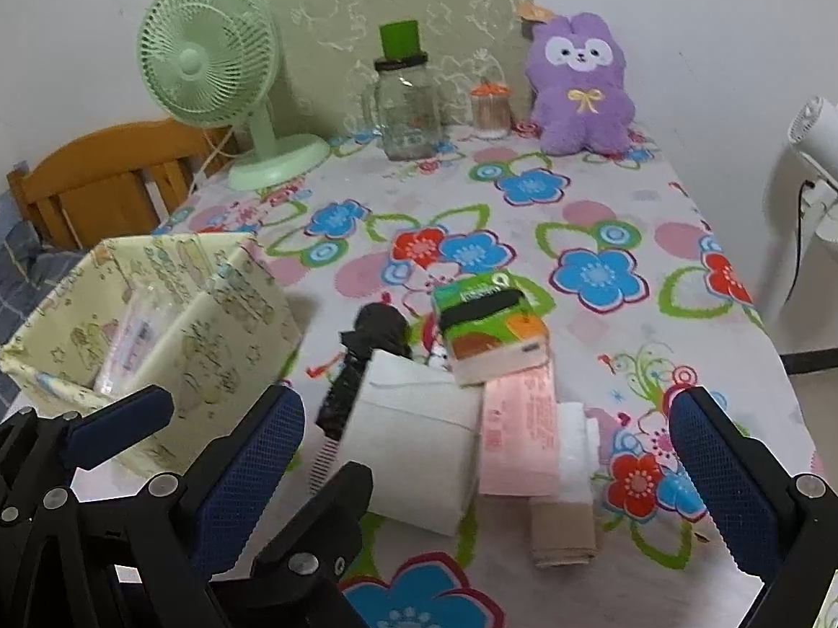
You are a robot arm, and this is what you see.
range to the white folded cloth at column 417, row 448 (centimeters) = 20.7
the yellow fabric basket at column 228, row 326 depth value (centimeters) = 23.6
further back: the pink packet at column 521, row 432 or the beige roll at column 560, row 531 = pink packet
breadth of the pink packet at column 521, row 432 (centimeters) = 3.9
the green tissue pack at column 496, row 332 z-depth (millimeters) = 240
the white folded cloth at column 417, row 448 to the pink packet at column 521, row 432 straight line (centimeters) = 5.3
